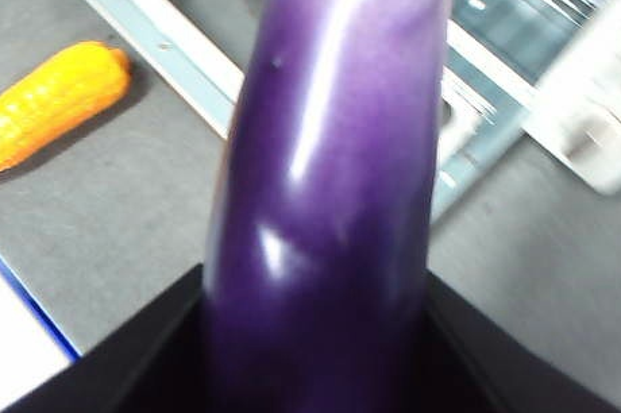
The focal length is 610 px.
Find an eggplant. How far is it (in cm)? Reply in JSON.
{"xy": [320, 231], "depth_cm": 8.3}
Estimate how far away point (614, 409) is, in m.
0.071
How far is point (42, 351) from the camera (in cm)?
36.5
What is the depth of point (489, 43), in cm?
39.4
